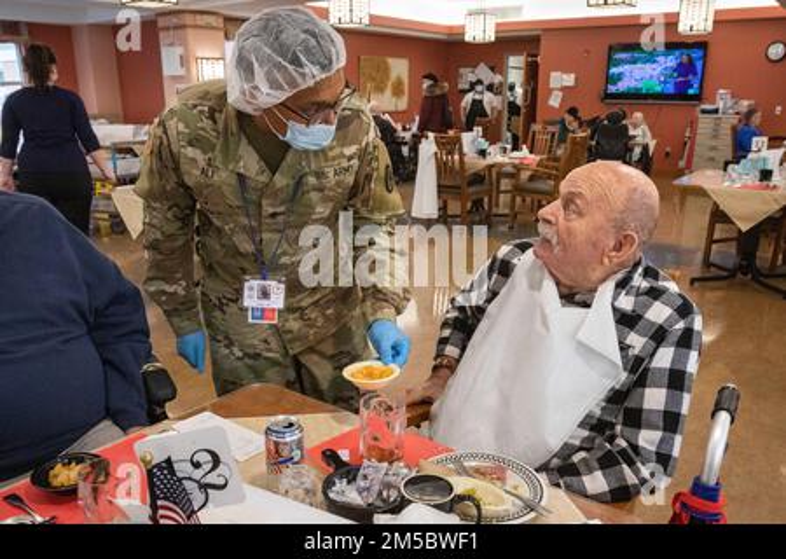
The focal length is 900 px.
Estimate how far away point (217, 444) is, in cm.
154.2
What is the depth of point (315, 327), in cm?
234.2
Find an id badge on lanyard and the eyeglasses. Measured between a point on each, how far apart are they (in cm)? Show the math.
Id badge on lanyard: at (261, 285), depth ≈ 224.4 cm
Eyeglasses: at (325, 110), depth ≈ 214.6 cm
Gap across the image ≈ 45.2 cm
Depth gap = 224.4 − 214.6 = 9.8 cm
Straight-line distance = √(gap across the image² + depth gap²) = √(45.2² + 9.8²) = 46.3 cm
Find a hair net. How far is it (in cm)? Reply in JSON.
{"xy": [280, 56], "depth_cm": 209.9}
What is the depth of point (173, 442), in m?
1.51
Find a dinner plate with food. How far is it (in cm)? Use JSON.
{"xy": [491, 484], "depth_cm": 169.8}
